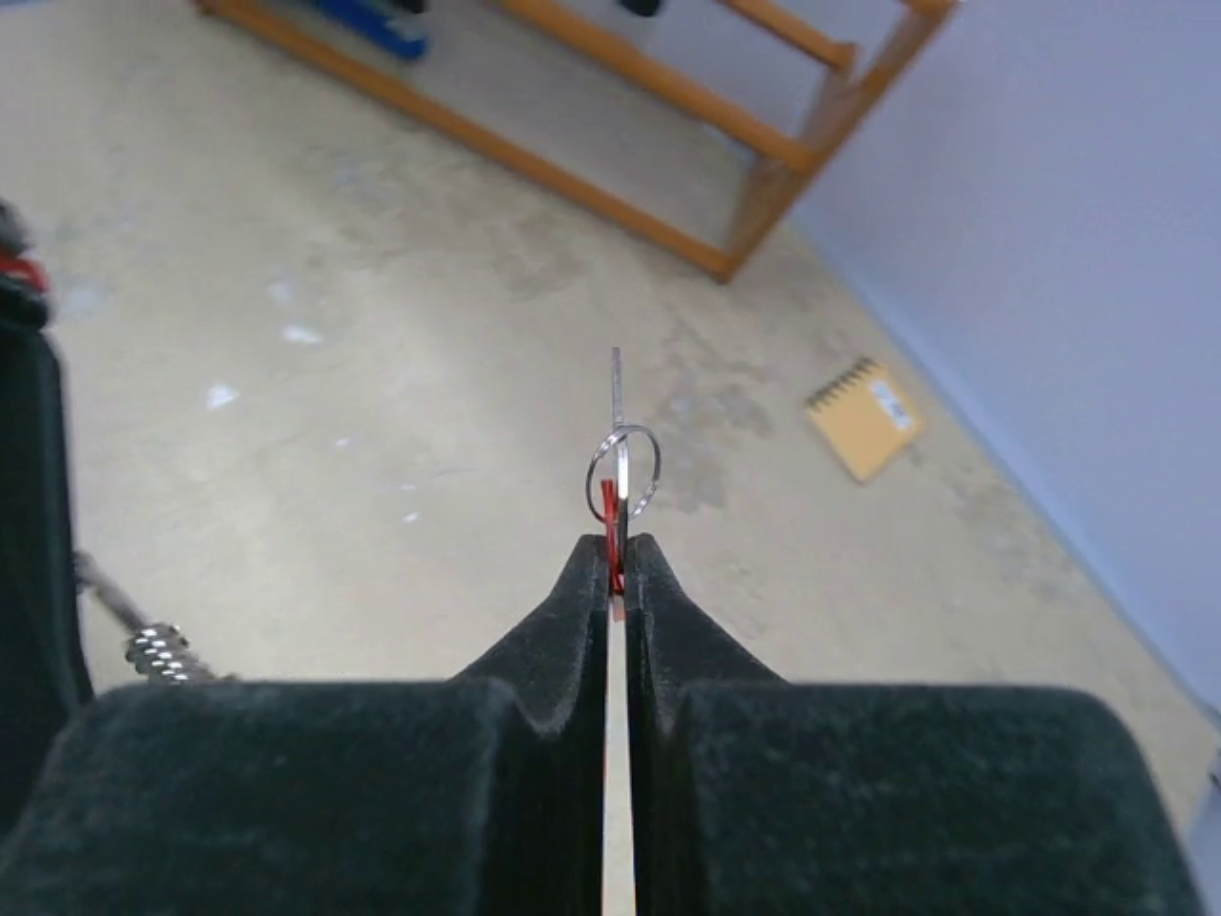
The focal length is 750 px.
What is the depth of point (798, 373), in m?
0.68
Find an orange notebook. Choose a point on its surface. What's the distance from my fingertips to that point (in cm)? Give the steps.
Where the fingertips would meet: pixel (617, 547), depth ≈ 15.0 cm
Orange notebook: pixel (863, 411), depth ≈ 68.0 cm
Forward = object depth − fingertip depth = 68.0 − 15.0 = 53.0 cm
Right of the fingertips ≈ 21.9 cm
Down from the fingertips ≈ -6.7 cm
Total distance = √(forward² + right² + down²) = √(53.0² + 21.9² + (-6.7)²) = 57.7 cm
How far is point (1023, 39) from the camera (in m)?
0.55
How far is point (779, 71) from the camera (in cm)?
58.9
